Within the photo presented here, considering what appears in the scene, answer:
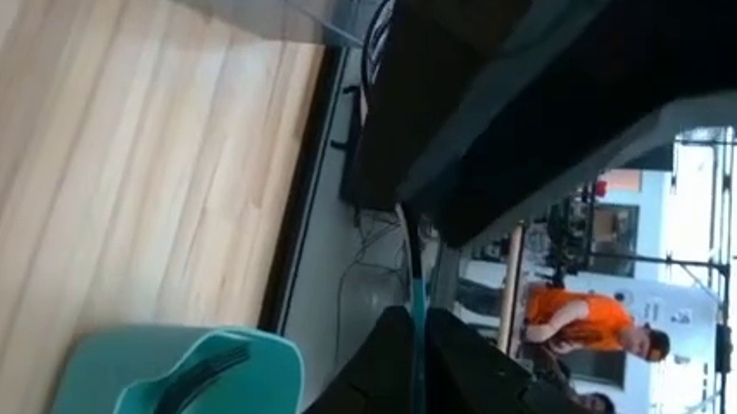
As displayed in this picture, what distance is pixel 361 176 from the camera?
11.0cm

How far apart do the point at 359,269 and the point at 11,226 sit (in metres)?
2.577

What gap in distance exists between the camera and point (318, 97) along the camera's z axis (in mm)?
531

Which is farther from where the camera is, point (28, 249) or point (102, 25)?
point (102, 25)

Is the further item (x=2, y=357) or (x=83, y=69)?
(x=83, y=69)

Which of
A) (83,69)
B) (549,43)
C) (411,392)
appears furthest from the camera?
(83,69)

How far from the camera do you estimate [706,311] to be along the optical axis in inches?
133.43

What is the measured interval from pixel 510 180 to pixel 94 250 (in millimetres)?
253

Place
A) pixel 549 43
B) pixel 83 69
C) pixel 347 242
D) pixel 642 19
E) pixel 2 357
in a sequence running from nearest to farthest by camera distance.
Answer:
pixel 549 43 → pixel 642 19 → pixel 2 357 → pixel 83 69 → pixel 347 242

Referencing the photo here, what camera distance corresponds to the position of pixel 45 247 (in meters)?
0.274

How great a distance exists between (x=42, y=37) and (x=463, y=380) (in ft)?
0.892

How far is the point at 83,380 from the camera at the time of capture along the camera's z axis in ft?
0.890

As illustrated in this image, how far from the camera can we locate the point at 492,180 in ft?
0.431

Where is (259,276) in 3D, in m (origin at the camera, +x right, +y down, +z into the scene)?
(-0.091, 0.059, 0.467)

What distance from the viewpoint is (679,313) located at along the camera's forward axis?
11.198 ft

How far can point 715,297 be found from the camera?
133.32 inches

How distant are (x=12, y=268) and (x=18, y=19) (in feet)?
0.370

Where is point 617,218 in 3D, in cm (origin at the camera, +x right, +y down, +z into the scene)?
(164.6, 7.8, 367.4)

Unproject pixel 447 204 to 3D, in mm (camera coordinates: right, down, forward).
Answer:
(19, 0, 136)

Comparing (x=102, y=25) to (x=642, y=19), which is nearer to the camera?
(x=642, y=19)

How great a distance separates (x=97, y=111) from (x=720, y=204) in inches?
159.52

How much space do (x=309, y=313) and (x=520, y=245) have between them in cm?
101.2

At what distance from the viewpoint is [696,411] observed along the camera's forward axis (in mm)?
3269
